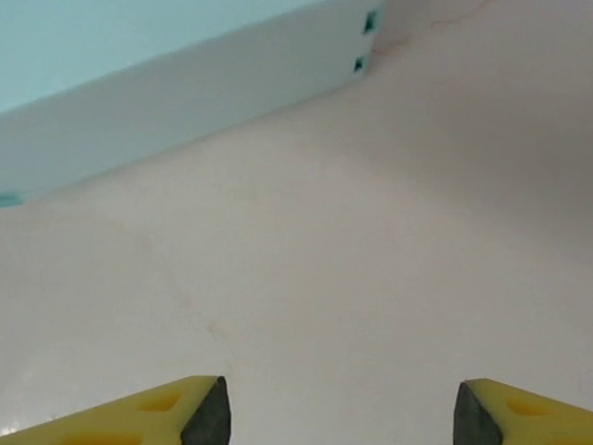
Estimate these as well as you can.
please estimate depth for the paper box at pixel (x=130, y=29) 12.5 centimetres
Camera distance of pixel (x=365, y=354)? 22.3 centimetres
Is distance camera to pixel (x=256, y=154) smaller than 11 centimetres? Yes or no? No
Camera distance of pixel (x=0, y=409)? 23.4 centimetres
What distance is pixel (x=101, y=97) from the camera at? 14.0 centimetres
